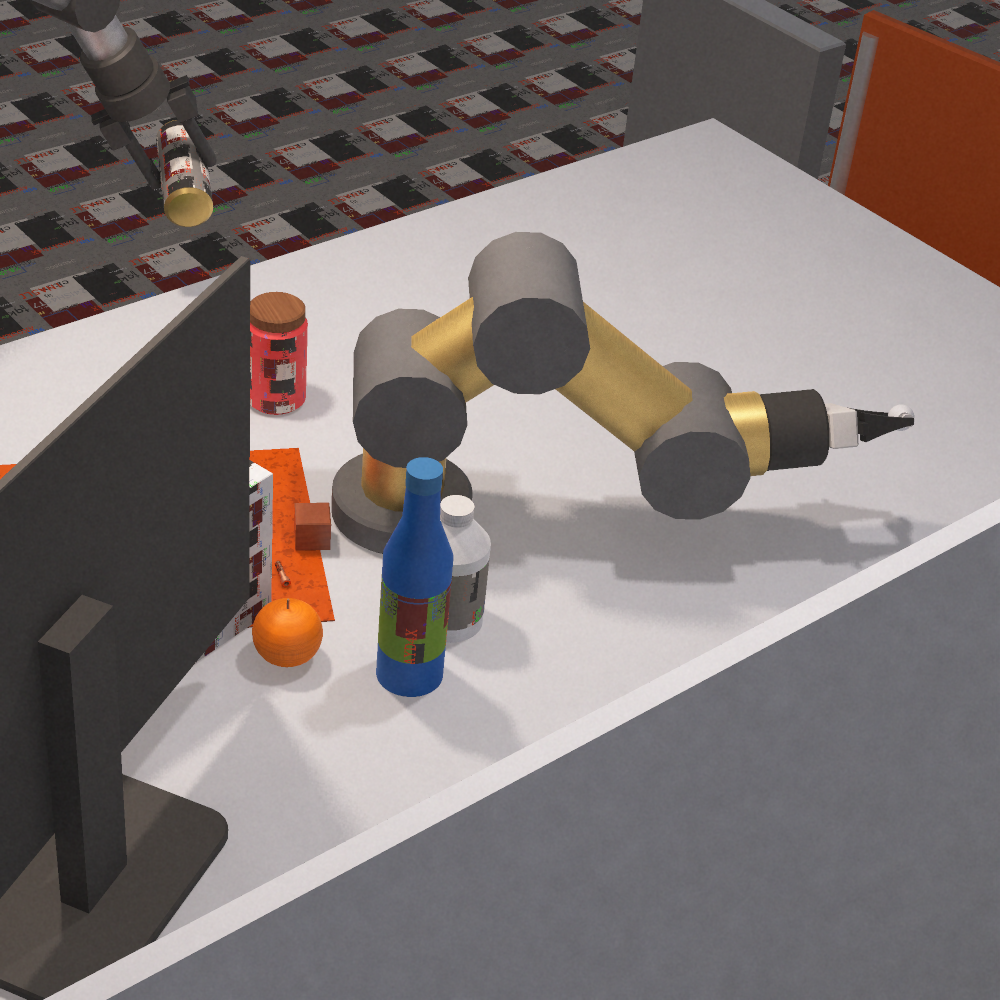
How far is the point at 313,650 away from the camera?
168.6 centimetres

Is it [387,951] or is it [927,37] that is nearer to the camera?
[387,951]

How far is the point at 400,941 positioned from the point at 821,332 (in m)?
1.163

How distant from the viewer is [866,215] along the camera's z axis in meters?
2.447

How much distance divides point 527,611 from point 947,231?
1.458 m

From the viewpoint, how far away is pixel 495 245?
1758mm

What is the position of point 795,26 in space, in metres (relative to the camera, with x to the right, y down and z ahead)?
(0.496, -0.795, 3.215)

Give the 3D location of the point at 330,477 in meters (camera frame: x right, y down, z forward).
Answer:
(-0.170, -0.023, 1.926)

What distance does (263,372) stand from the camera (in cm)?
196.4

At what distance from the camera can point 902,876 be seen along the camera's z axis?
1.779 m

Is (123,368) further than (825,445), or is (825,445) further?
(825,445)

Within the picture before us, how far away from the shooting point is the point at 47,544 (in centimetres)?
127.4

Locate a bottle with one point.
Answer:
[415, 589]

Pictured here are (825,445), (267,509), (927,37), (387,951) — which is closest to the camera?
(387,951)

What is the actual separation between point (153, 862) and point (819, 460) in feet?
2.401

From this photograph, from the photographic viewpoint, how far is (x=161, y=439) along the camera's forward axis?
1389mm

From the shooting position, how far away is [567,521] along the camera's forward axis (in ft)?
6.241

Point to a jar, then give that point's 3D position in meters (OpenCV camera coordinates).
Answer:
(278, 353), at (-0.225, -0.149, 1.948)

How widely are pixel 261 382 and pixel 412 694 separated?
0.442 meters
